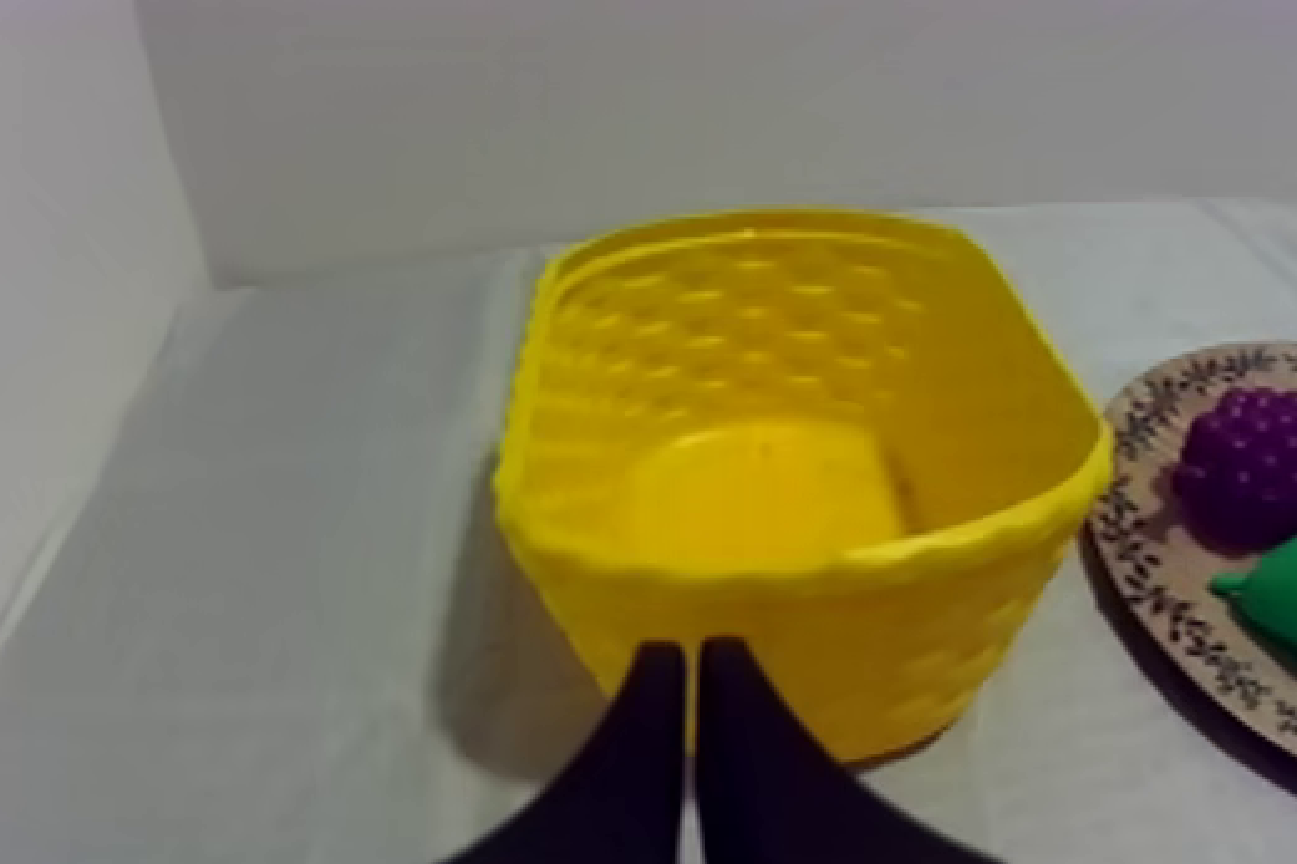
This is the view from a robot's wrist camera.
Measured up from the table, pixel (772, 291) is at 0.071 m.
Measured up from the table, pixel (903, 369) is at 0.041 m.
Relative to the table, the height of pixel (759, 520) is 0.000 m.
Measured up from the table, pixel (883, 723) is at 0.037 m.
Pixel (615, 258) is 0.102 m above the table.
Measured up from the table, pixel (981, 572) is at 0.102 m.
